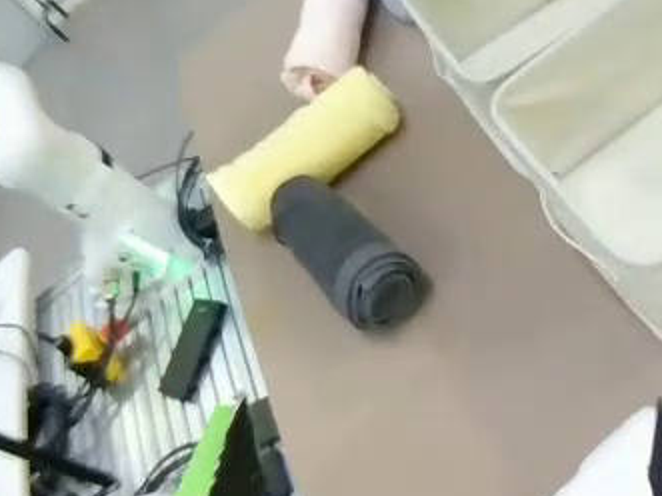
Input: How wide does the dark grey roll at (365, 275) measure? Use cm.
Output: 7.4
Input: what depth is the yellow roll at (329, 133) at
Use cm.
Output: 77.0
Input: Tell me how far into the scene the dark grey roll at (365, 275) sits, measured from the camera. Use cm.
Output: 62.7
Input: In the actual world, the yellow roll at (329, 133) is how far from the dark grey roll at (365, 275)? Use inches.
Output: 8.2
